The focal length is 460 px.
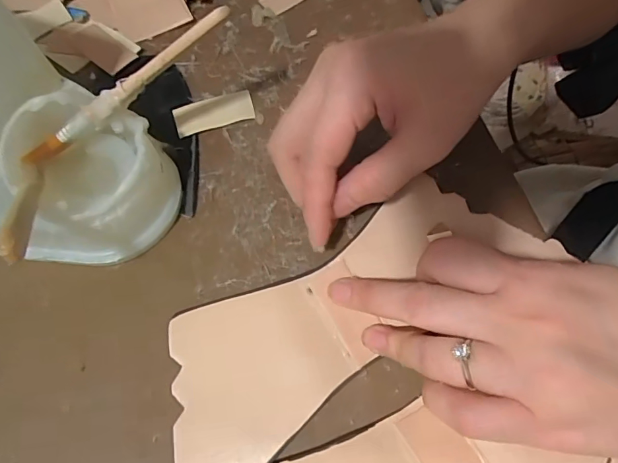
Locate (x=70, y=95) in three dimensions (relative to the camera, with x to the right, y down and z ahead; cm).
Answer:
(-12.2, -6.9, 23.8)

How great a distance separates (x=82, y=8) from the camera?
35.4cm

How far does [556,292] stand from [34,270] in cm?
26.5

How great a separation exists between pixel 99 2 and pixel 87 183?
0.18 m

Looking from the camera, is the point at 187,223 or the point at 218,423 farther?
the point at 187,223

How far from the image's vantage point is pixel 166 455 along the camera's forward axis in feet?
0.69

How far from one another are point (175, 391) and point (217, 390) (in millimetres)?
21

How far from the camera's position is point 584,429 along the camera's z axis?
0.520 feet

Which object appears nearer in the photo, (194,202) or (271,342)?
(271,342)

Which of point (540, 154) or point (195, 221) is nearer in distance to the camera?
point (195, 221)

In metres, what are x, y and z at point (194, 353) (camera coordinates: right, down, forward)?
(-0.058, 0.062, 0.231)

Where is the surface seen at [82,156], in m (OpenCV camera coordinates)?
(-0.126, -0.042, 0.259)

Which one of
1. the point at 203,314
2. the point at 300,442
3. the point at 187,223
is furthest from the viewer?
the point at 187,223

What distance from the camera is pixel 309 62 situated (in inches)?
12.69

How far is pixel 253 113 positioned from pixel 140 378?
6.85 inches

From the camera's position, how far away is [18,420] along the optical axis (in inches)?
9.03

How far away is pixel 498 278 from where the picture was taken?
0.18m

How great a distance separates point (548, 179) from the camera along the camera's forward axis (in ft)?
1.43

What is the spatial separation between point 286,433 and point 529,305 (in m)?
0.12

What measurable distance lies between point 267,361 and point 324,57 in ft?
0.49

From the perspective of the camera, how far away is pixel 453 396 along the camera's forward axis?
0.566ft

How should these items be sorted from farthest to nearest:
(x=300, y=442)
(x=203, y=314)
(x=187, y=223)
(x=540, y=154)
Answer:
1. (x=540, y=154)
2. (x=187, y=223)
3. (x=203, y=314)
4. (x=300, y=442)

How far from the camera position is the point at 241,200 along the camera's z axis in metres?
0.28
